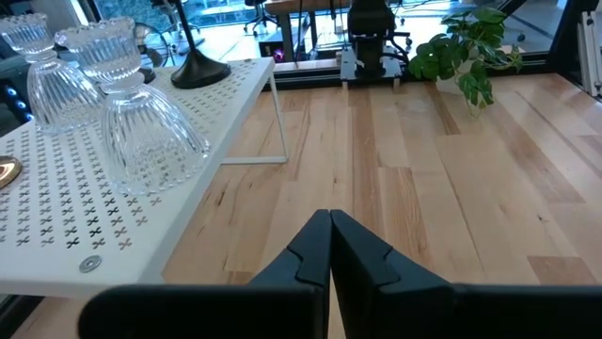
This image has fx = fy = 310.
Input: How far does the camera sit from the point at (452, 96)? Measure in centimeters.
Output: 59.1 cm
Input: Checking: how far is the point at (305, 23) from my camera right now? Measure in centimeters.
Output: 262.6 cm
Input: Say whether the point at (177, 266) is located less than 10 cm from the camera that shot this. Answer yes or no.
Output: no
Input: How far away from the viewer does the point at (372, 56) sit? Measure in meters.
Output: 0.655 m
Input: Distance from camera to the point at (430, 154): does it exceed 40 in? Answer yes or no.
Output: no
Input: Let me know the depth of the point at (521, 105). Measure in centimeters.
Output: 53.3 cm
